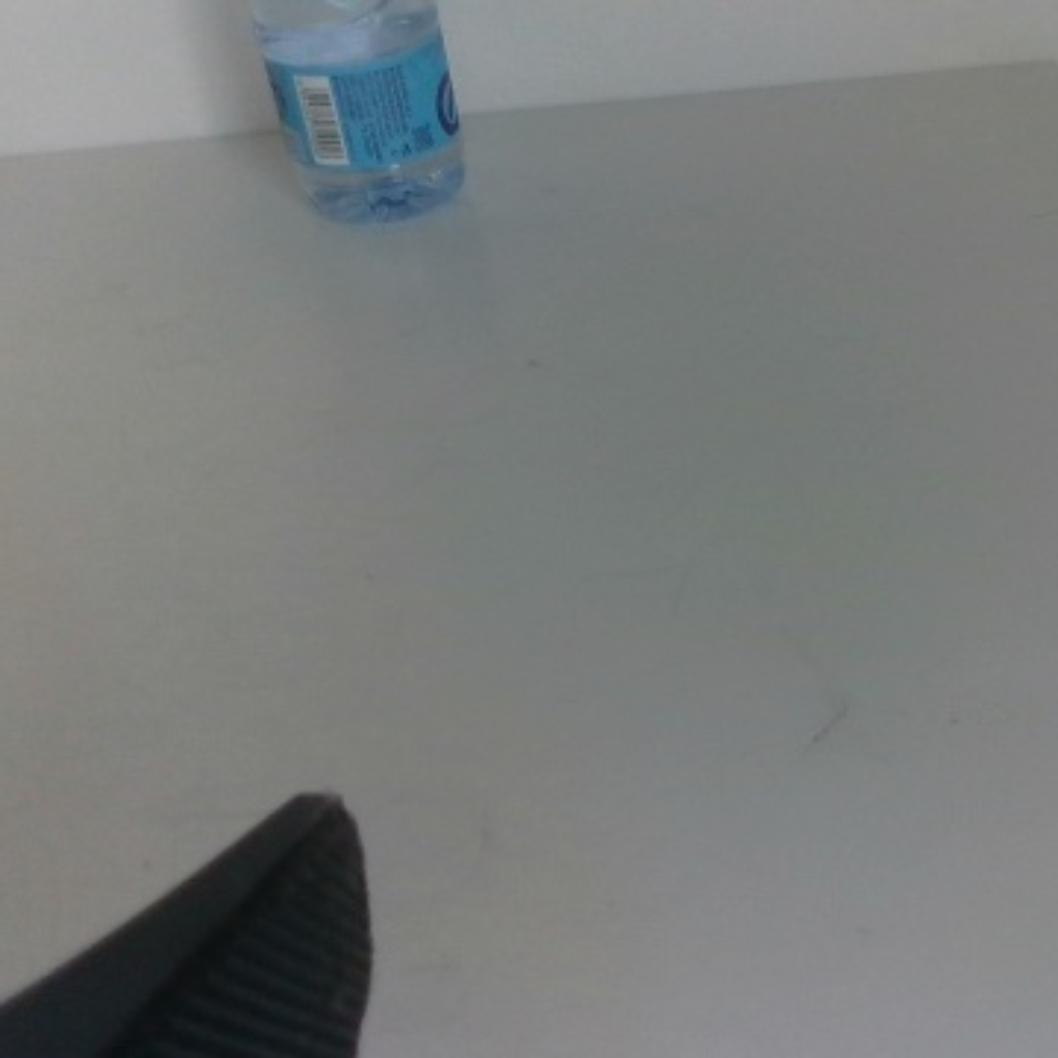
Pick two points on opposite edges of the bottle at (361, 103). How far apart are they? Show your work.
True size ~ 6.5 cm
Edge pixels: (279, 120), (449, 86)
Size in pixels = sqrt((449 - 279)**2 + (120 - 86)**2) = 173 px
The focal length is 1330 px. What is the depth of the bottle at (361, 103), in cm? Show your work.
Depth = focal length * true size / size in pixels = 1330 * 6.5 / 173 = 50.0 cm
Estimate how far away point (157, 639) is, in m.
0.34
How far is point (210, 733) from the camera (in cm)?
30.9
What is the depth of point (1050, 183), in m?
0.51
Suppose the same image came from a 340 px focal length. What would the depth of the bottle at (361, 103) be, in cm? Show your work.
Depth = focal length * true size / size in pixels = 340 * 6.5 / 173 = 12.8 cm
